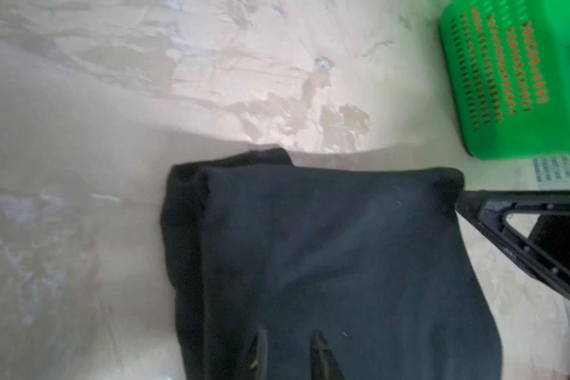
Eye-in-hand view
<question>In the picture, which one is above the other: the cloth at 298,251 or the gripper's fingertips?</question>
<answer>The cloth at 298,251.</answer>
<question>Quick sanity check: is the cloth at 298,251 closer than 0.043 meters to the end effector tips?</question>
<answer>No.</answer>
